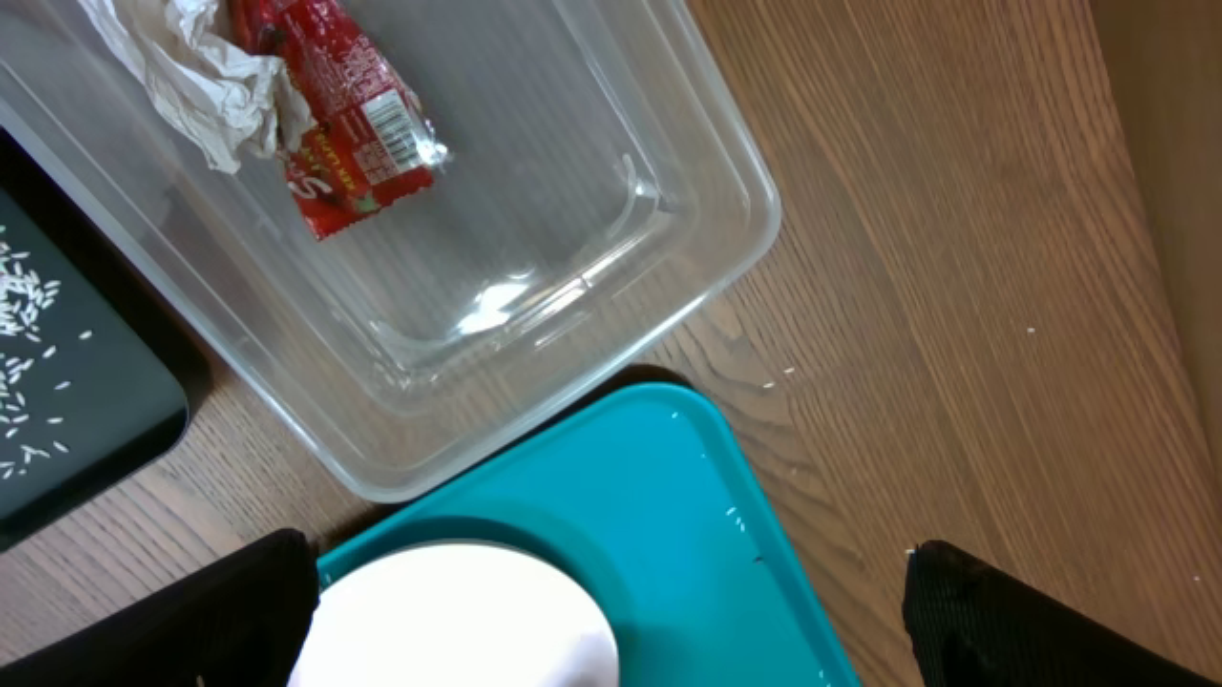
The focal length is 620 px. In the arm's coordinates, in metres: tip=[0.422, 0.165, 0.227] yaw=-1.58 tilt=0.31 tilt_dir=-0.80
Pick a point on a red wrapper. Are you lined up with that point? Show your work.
Red wrapper: at (367, 155)
Spot straight below the gripper: (511, 304)
Offset right in the image ≈ -0.060 m
Offset up in the image ≈ 0.070 m
Image right, in the arm's axes = (cos(yaw), sin(yaw)) = (cos(-1.58), sin(-1.58)) = (-0.009, -1.000)
Image up, in the arm's axes = (-sin(yaw), cos(yaw)) = (1.000, -0.009)
Move = offset right * image right + offset up * image up = -0.060 * (-0.009, -1.000) + 0.070 * (1.000, -0.009) = (0.071, 0.059) m
New position = tip + move = (0.422, 0.165) + (0.071, 0.059) = (0.493, 0.224) m
Length of the move = sqrt(0.071^2 + 0.059^2) = 0.092 m
Lined up (within 0.02 m)? 0.092 >= 0.02, so no
